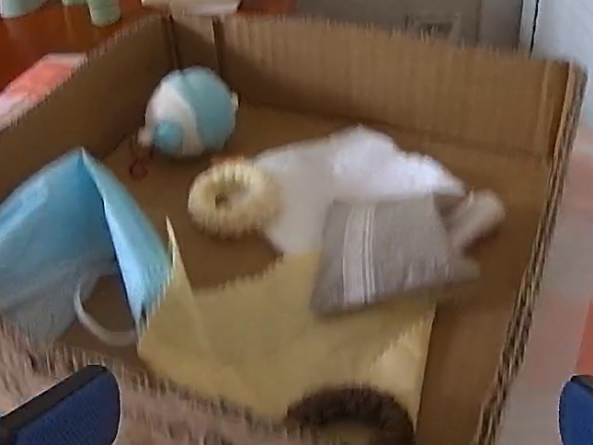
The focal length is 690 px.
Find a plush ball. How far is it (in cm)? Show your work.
Pixel: (192, 109)
Edges: (180, 157), (204, 67)
Span in pixels = √((204 − 180)² + (157 − 67)²) = 93 px
True span ≈ 4.9 cm
Depth = focal length × true span / span in pixels = 690 × 4.9 / 93 = 36.4 cm
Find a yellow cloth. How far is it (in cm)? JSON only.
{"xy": [292, 340], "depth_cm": 25.5}
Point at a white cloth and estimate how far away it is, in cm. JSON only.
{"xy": [358, 167], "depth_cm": 34.6}
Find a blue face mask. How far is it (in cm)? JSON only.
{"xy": [44, 250], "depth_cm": 26.7}
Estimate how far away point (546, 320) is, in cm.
28.8
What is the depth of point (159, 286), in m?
0.23
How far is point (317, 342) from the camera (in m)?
0.25
